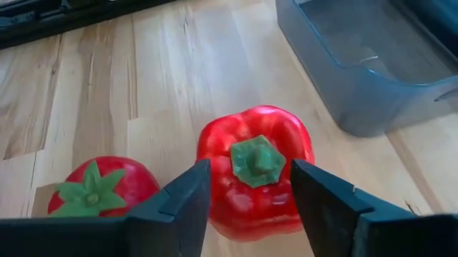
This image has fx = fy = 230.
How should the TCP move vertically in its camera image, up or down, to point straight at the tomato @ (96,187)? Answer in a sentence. It has to go down to point at the tomato @ (96,187).
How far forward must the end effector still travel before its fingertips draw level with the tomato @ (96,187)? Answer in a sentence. The tomato @ (96,187) is 2.1 centimeters ahead.
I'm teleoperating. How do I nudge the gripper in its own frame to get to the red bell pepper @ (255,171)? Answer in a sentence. The fingertips need to go 0.0 centimeters to the right, 0.3 centimeters down and 0.2 centimeters forward.
